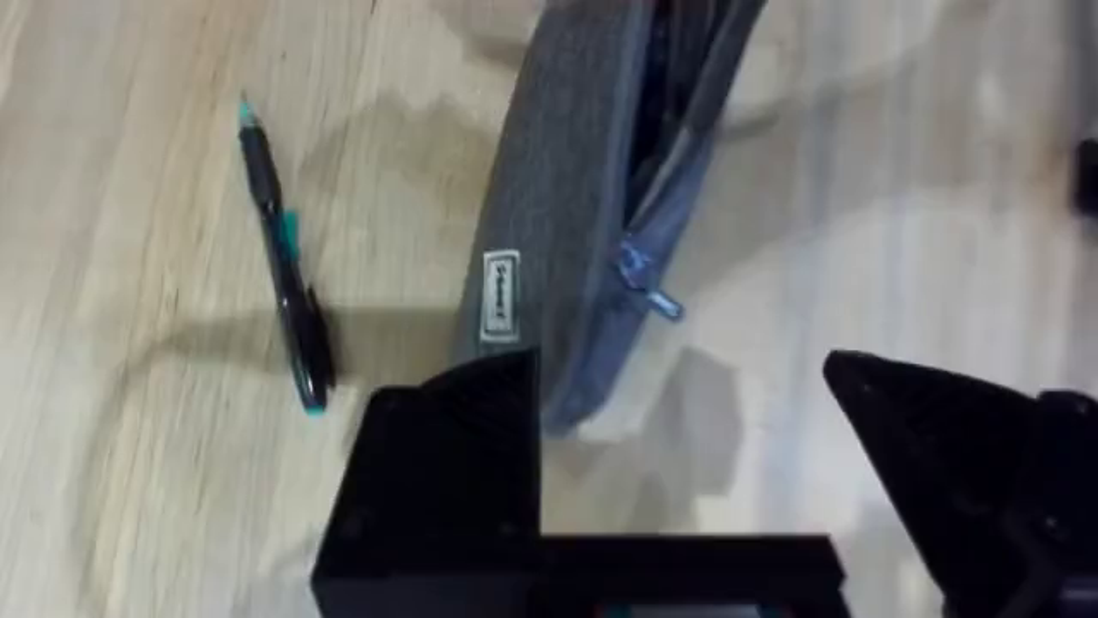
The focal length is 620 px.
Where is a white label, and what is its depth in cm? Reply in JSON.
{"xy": [501, 260], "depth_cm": 25.3}
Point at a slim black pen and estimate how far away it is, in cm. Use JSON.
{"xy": [299, 309], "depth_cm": 27.2}
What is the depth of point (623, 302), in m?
0.232
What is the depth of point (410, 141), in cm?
29.4
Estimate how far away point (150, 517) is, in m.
0.261
